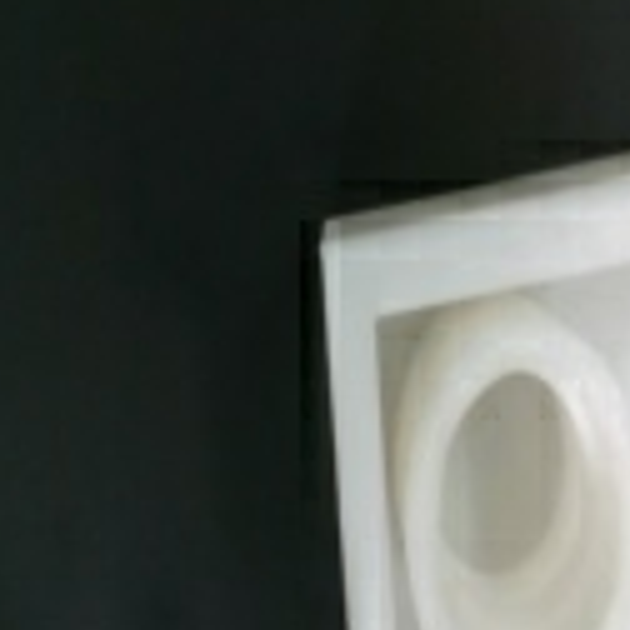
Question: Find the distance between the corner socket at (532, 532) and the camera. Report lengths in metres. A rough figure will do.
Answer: 0.14

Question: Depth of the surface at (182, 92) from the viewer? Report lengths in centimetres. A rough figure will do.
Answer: 14

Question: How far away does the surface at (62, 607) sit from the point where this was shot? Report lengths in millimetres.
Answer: 142

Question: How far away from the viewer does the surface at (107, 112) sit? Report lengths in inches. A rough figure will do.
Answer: 5

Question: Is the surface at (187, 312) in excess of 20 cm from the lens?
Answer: No.

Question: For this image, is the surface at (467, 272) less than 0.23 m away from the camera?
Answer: Yes.

